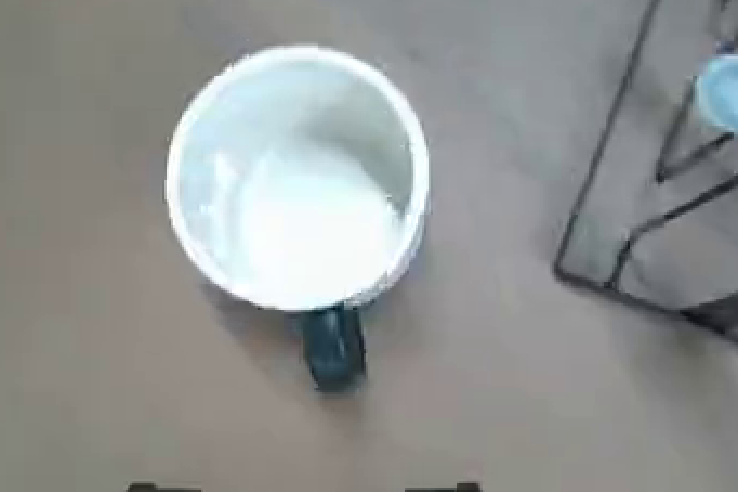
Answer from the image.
The location of the handle at pixel column 336, row 356: how do I move the white cup at pixel column 297, row 167 there, using the camera's left/right, up/down and forward/back?
Answer: right by 0.8 in, down by 3.0 in, back by 2.9 in
Is the handle wider than a width of 2 in?
Answer: no
